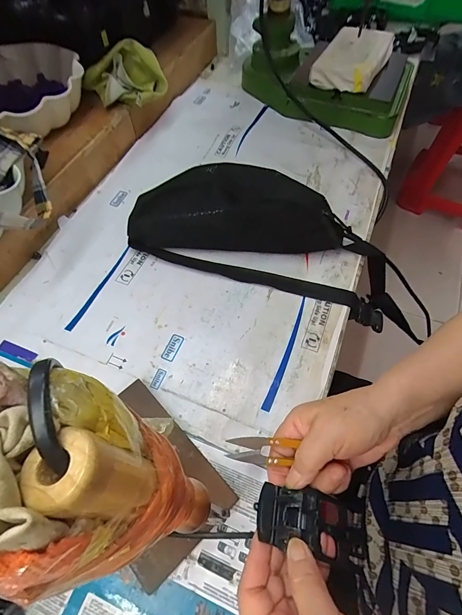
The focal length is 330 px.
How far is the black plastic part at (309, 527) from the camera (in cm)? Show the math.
Opposite edges: (256, 505), (362, 538)
True span ≈ 8.7 cm
Apparent span = √((362 - 256)² + (538 - 505)²) = 111 px
Depth = focal length × true span / apparent span = 330 × 8.7 / 111 = 25.9 cm
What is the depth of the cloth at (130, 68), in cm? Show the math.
Opposite edges: (82, 81), (167, 81)
True span ≈ 13.8 cm
Apparent span = 167 - 82 = 85 px
Depth = focal length × true span / apparent span = 330 × 13.8 / 85 = 53.6 cm
